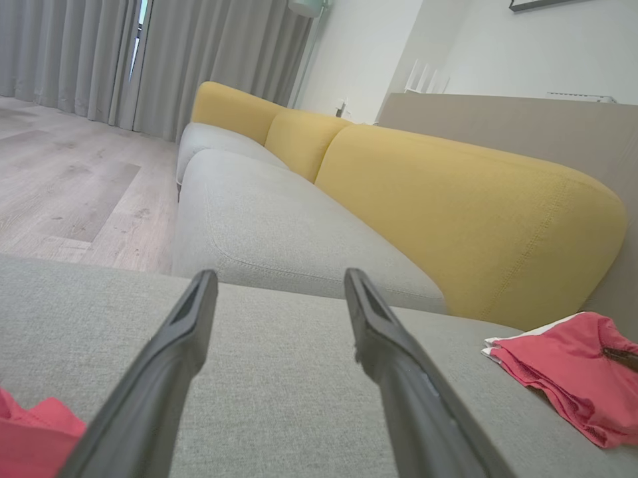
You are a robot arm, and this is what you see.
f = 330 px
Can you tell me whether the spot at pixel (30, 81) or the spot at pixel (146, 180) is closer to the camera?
the spot at pixel (146, 180)

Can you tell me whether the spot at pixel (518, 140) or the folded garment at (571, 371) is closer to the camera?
the folded garment at (571, 371)

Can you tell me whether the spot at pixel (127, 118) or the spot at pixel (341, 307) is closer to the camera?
the spot at pixel (341, 307)

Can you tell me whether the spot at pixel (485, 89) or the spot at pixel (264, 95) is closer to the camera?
the spot at pixel (485, 89)

